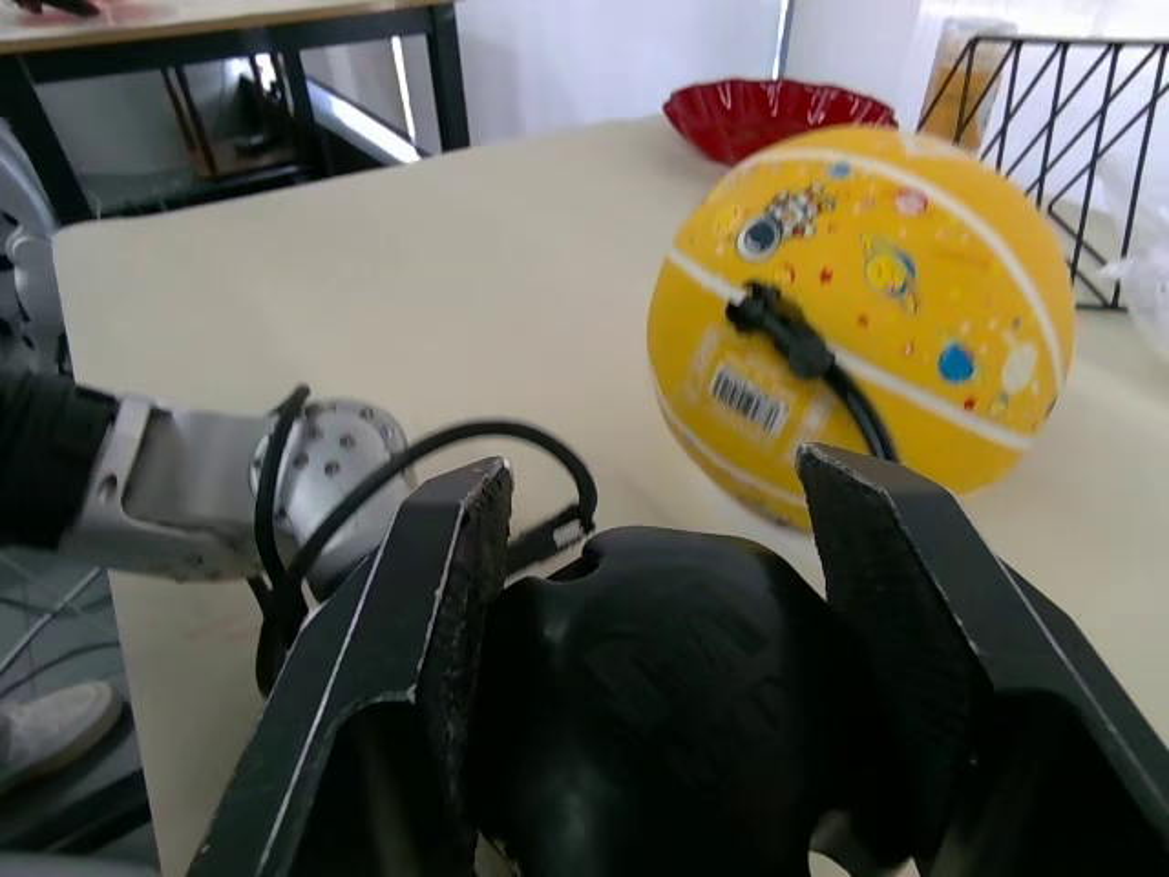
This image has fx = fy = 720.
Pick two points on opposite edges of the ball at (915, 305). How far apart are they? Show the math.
Real span ~ 15.5 cm
Edge pixels: (652, 364), (1068, 272)
Span in pixels = sqrt((1068 - 652)**2 + (364 - 272)**2) = 426 px
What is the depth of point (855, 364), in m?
0.24
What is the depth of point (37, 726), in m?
0.97
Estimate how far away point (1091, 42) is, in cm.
47.2
